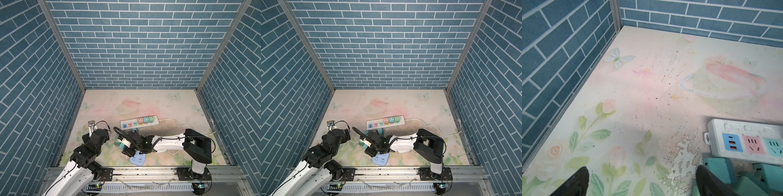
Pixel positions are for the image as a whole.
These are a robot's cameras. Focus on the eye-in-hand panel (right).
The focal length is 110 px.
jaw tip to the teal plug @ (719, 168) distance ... 20.8 cm.
